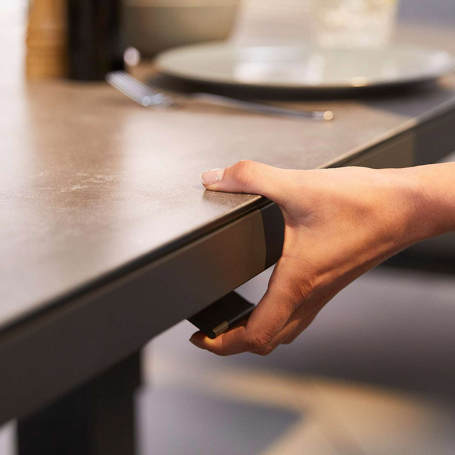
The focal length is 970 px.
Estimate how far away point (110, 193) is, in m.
0.53
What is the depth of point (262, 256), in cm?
54.5
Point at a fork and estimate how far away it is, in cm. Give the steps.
Location: (211, 98)
Edges: (105, 78), (331, 118)
Size in the image = √((331 - 105)² + (118 - 78)²) = 230 px
True size ≈ 18.0 cm
Depth = focal length · true size / size in the image = 970 · 18.0 / 230 = 75.9 cm
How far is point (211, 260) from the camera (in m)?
0.50
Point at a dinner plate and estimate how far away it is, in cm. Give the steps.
Location: (304, 65)
Edges: (156, 62), (452, 67)
Size in the image = √((452 - 156)² + (67 - 62)²) = 296 px
True size ≈ 27.0 cm
Depth = focal length · true size / size in the image = 970 · 27.0 / 296 = 88.5 cm
